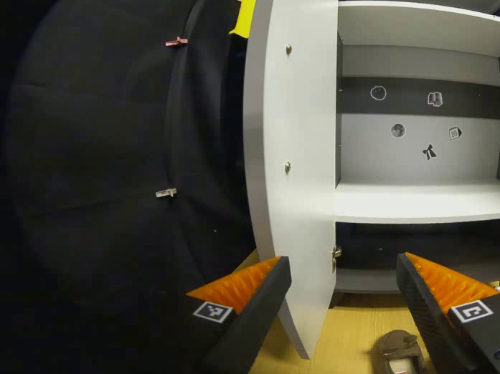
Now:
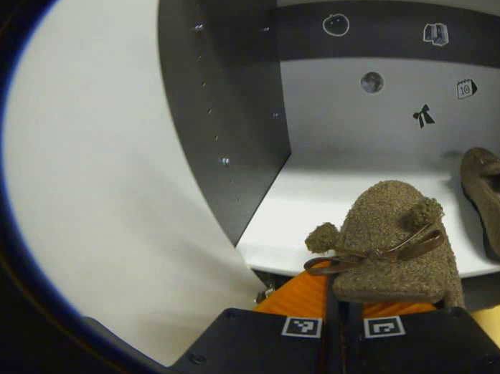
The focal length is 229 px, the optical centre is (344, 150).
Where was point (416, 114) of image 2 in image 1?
[424, 151]
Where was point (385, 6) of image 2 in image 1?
[406, 83]
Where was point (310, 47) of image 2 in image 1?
[362, 106]
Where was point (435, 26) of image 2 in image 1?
[434, 94]
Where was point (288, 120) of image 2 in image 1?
[342, 153]
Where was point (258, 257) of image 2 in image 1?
[343, 214]
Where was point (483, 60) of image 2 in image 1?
[463, 114]
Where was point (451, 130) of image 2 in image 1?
[447, 161]
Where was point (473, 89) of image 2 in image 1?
[459, 133]
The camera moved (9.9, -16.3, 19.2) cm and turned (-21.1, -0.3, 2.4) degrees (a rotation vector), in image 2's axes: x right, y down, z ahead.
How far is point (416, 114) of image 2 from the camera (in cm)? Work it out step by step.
In image 1: (424, 151)
Lens distortion: too large to triangulate
Depth by eye ≈ 39.2 cm
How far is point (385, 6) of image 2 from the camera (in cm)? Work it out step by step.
In image 1: (406, 83)
Lens distortion: too large to triangulate
Depth by eye ≈ 29.5 cm
